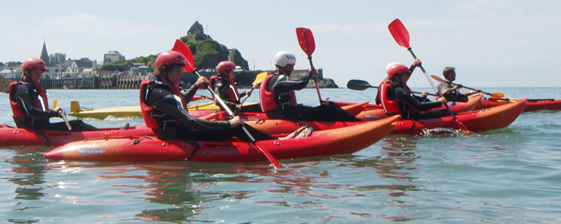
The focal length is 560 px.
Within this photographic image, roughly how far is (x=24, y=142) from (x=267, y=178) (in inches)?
191

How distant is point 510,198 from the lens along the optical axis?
5.34 m

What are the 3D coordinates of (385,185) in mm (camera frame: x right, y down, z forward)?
(1109, 774, 5891)

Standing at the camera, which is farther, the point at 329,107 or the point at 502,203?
the point at 329,107

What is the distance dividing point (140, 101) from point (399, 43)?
7.95 m

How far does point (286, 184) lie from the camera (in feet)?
19.5

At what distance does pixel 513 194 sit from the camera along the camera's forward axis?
5.47m

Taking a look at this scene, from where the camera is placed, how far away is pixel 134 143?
24.1ft

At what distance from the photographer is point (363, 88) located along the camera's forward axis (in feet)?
39.5

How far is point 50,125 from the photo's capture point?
9242 millimetres

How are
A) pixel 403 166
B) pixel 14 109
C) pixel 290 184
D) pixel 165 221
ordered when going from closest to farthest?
pixel 165 221
pixel 290 184
pixel 403 166
pixel 14 109

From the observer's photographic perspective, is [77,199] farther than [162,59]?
No

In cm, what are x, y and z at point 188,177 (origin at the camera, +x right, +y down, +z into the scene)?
(-105, 75, 635)

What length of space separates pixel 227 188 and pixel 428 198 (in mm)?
2001

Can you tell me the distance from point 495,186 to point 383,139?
4.50m

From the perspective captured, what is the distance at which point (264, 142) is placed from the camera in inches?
289

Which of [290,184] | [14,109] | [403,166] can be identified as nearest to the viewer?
[290,184]

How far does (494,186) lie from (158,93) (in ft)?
12.9

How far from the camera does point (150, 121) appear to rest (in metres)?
7.02

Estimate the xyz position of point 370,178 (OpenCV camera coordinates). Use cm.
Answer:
(101, 75, 626)

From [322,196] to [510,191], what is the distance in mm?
1910

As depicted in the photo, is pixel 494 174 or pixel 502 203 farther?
pixel 494 174

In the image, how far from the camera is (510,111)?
11031 millimetres
